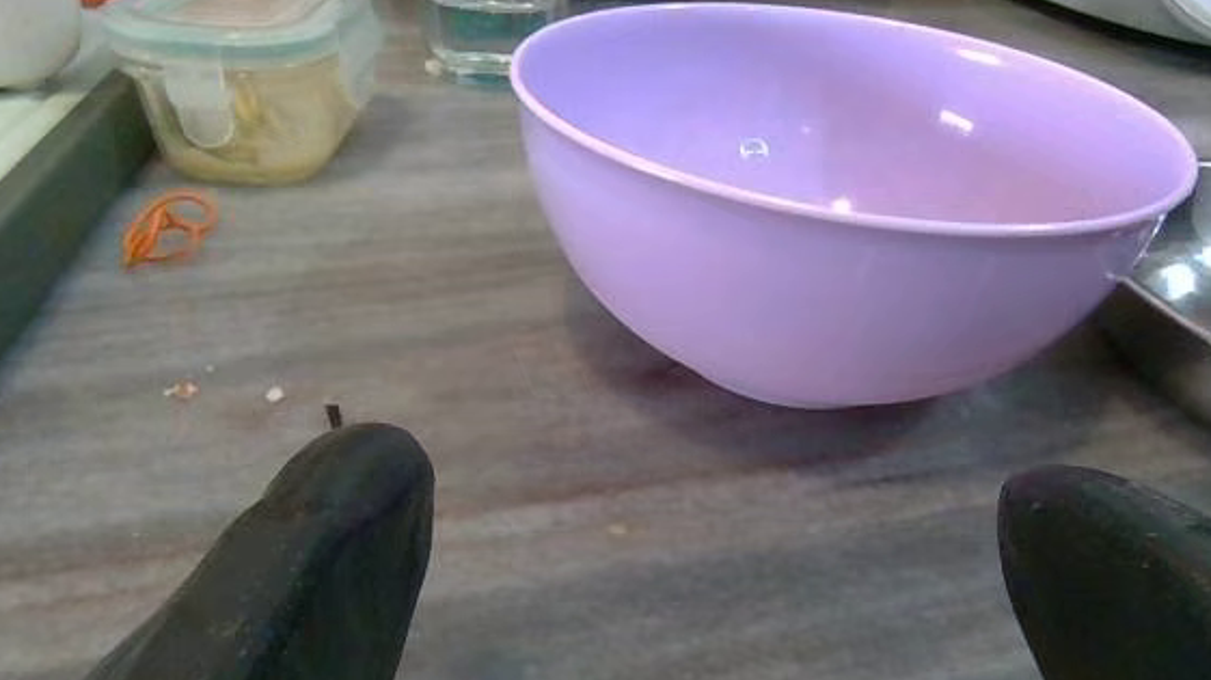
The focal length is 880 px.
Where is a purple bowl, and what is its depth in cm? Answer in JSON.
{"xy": [776, 154], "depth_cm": 25.1}
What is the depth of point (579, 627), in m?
0.147
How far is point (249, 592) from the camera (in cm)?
6.6
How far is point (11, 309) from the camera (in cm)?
19.5
